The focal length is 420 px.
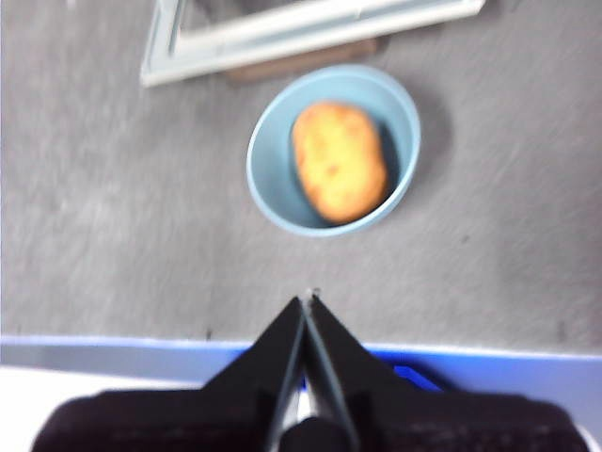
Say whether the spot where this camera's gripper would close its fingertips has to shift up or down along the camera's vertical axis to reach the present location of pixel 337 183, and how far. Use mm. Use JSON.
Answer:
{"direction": "up", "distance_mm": 52}

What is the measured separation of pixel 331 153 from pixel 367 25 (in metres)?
0.126

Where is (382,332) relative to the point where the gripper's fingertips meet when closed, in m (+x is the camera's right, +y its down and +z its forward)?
(0.051, 0.048, 0.158)

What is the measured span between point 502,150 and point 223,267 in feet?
0.751

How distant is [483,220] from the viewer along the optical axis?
28.6 cm

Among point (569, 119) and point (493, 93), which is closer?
point (569, 119)

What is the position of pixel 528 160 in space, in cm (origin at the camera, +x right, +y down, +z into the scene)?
(14.7, -4.3, 28.5)

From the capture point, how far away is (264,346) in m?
0.096

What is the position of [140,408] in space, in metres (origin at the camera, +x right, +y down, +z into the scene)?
(-0.022, 0.024, 0.055)

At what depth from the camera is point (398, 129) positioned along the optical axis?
296mm

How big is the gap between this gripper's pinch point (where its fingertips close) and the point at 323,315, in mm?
20

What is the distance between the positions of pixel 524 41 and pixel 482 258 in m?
0.162

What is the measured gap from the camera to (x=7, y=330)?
42.0 centimetres

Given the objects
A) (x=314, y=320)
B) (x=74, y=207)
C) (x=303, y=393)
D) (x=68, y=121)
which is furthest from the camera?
(x=68, y=121)

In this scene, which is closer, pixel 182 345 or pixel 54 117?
pixel 182 345

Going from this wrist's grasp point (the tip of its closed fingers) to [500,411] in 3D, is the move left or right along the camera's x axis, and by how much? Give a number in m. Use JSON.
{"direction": "right", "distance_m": 0.025}

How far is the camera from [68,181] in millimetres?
444

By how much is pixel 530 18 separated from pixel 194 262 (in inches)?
12.67

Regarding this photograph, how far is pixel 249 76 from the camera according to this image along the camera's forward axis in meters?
0.396

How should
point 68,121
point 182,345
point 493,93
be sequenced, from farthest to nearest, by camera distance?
point 68,121 > point 182,345 > point 493,93

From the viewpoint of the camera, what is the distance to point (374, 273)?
0.997ft

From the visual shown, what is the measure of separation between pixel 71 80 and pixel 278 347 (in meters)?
0.511

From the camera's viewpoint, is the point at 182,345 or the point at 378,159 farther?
the point at 182,345

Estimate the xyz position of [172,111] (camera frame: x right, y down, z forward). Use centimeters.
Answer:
(-13.3, -11.1, 41.8)

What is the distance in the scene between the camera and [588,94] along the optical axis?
282 millimetres

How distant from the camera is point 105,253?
1.312 feet

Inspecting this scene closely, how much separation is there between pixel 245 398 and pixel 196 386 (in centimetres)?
30.7
